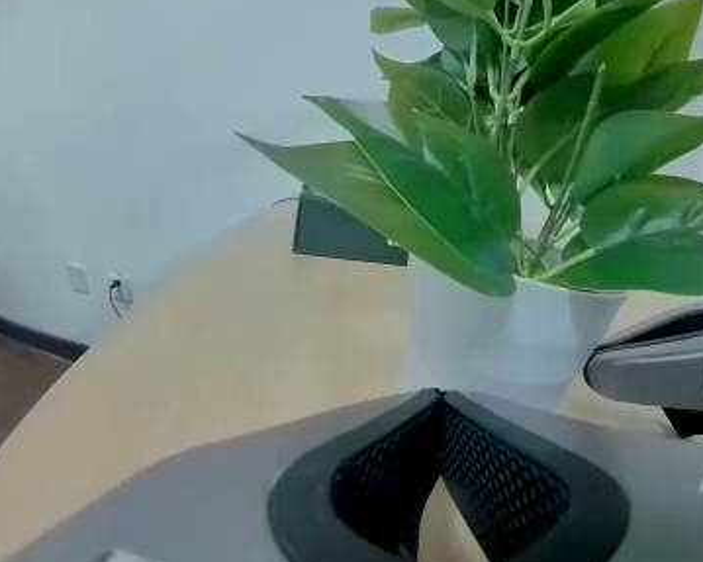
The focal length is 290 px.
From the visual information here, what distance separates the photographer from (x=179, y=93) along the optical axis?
2.331ft

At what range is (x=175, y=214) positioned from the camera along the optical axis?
0.848m

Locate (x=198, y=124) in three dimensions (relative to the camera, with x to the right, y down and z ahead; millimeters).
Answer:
(-439, -412, 748)

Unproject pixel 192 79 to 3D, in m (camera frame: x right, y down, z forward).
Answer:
(-0.462, -0.524, 0.697)

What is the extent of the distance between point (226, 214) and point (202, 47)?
1.525 feet

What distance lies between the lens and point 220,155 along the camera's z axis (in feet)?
2.568

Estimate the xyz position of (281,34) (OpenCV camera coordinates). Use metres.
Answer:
(-0.226, -0.638, 0.654)

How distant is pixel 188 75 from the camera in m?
0.692

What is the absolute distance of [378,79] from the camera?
70.1 centimetres

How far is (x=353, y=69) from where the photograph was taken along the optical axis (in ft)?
2.275

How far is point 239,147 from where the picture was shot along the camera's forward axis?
0.776 m

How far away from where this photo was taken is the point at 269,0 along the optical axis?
0.615 m

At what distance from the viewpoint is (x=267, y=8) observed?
624 mm
